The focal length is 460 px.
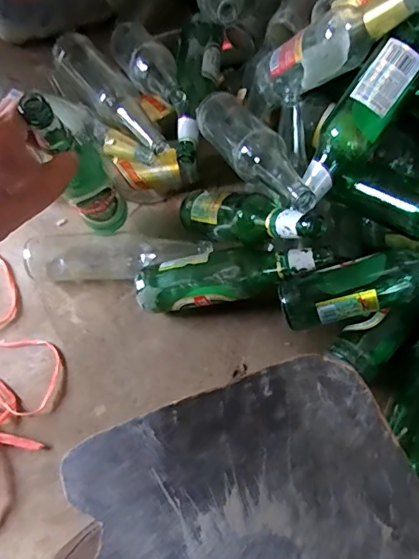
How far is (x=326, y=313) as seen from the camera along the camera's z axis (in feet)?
1.816

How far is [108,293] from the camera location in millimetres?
708

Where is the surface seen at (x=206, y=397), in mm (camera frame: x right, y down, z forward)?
(-2, 111, 425)

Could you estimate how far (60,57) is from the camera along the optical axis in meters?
0.772

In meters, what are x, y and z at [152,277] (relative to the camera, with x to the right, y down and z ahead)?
(-0.077, -0.001, 0.633)

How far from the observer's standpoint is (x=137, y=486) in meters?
0.391

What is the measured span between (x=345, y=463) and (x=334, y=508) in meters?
0.039

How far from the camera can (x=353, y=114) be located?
0.580 metres

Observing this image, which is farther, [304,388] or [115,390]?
[115,390]

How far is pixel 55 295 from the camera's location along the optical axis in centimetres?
71.4

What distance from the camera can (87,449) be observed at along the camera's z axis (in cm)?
41.1

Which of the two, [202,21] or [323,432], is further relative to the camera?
[202,21]

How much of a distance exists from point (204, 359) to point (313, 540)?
0.322m

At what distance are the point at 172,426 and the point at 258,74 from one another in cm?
52.8

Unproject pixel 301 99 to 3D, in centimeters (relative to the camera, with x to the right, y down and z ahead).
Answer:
(13.0, -25.1, 66.5)

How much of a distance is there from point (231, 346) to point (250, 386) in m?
0.226

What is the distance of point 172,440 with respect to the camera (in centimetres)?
40.8

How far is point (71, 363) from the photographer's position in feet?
2.194

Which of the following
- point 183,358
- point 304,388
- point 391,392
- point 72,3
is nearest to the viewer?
point 304,388

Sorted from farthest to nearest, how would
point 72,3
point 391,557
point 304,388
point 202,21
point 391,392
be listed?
point 72,3 > point 202,21 > point 391,392 > point 304,388 > point 391,557

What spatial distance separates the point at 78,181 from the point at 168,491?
385 millimetres

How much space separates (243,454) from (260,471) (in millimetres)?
20

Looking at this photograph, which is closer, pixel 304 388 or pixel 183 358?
pixel 304 388
